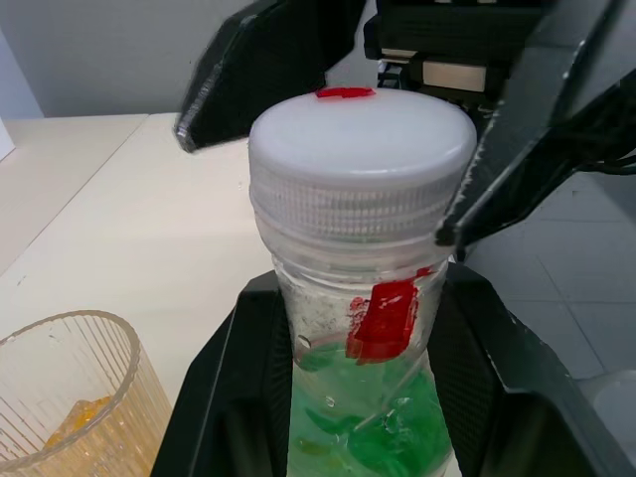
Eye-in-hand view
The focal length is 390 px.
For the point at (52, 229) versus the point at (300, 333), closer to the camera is the point at (300, 333).
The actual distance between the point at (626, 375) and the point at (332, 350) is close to 16.6 inches.
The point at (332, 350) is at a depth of 2.9 inches.
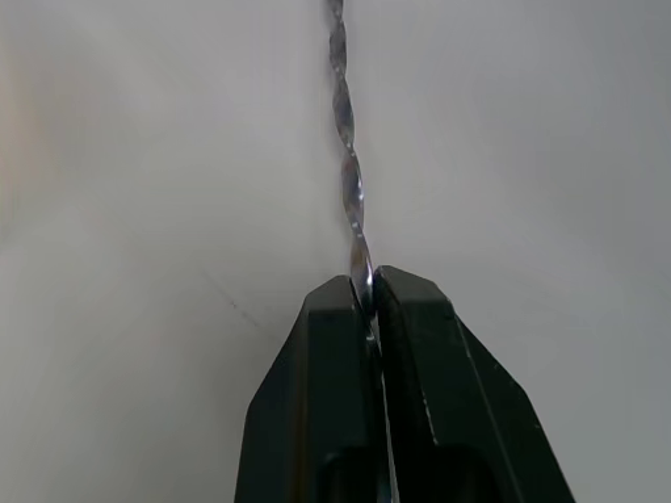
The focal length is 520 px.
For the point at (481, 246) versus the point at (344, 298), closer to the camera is the point at (344, 298).
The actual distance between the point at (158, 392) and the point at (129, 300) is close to 0.9 inches.
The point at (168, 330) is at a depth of 4.4 inches.
